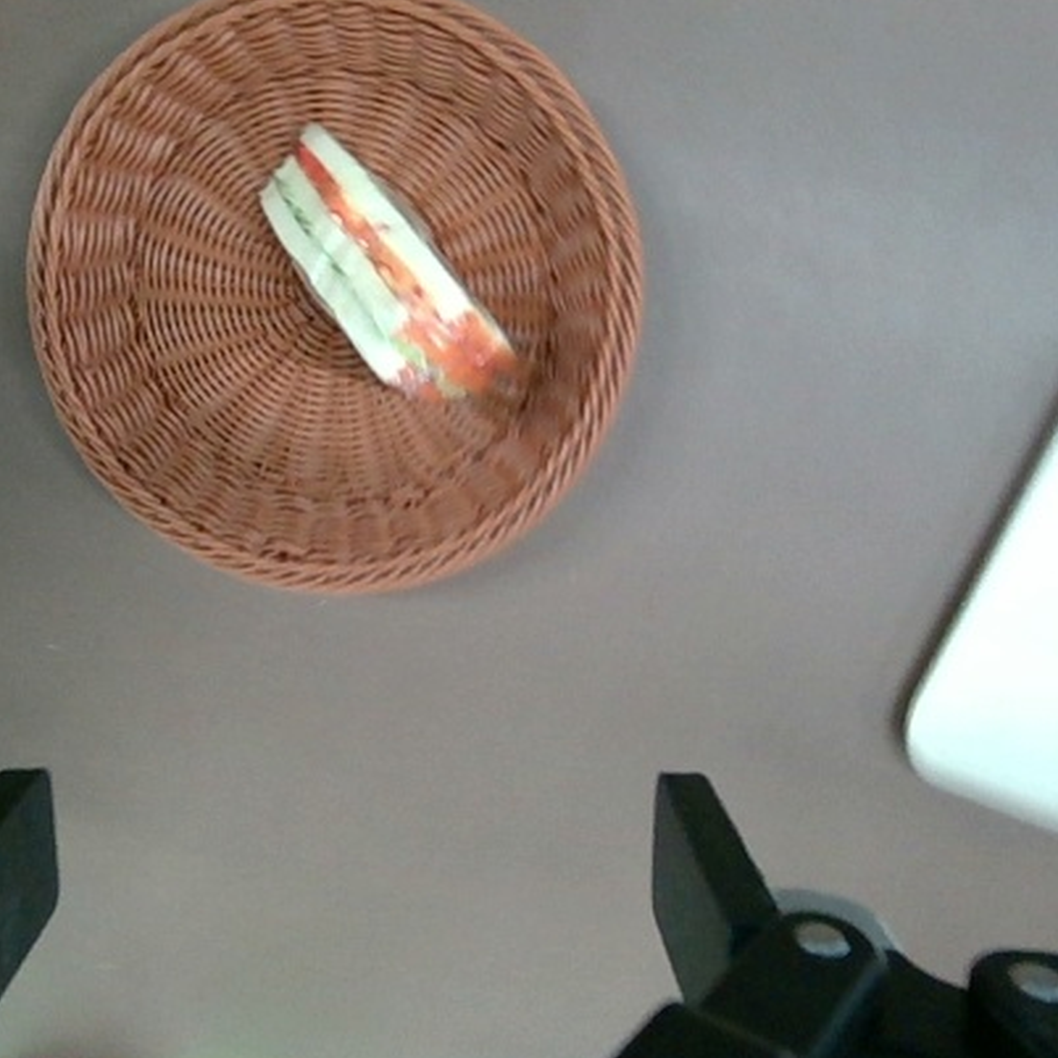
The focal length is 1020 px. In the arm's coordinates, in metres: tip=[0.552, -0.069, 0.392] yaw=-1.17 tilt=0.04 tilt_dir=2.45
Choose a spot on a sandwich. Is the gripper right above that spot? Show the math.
Sandwich: at (385, 296)
Going straight down, the gripper lands at: (439, 423)
Offset right in the picture: about -0.017 m
Offset up in the picture: about 0.069 m
Picture right, in the arm's axes = (cos(yaw), sin(yaw)) = (cos(-1.17), sin(-1.17)) = (0.390, -0.921)
Picture up, in the arm's axes = (-sin(yaw), cos(yaw)) = (0.921, 0.390)
Move = offset right * picture right + offset up * picture up = -0.017 * (0.390, -0.921) + 0.069 * (0.921, 0.390) = (0.057, 0.043) m
New position = tip + move = (0.552, -0.069) + (0.057, 0.043) = (0.609, -0.026) m
Length of the move = sqrt(0.057^2 + 0.043^2) = 0.071 m
Lined up (within 0.02 m)? 0.071 >= 0.02, so no
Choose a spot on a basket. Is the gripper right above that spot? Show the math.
Basket: at (167, 338)
Going straight down, the gripper lands at: (439, 423)
Offset right in the picture: about -0.141 m
Offset up in the picture: about 0.047 m
Picture right, in the arm's axes = (cos(yaw), sin(yaw)) = (cos(-1.17), sin(-1.17)) = (0.390, -0.921)
Picture up, in the arm's axes = (-sin(yaw), cos(yaw)) = (0.921, 0.390)
Move = offset right * picture right + offset up * picture up = -0.141 * (0.390, -0.921) + 0.047 * (0.921, 0.390) = (-0.012, 0.148) m
New position = tip + move = (0.552, -0.069) + (-0.012, 0.148) = (0.540, 0.079) m
Length of the move = sqrt((-0.012)^2 + 0.148^2) = 0.148 m
Lined up (within 0.02 m)? 0.148 >= 0.02, so no
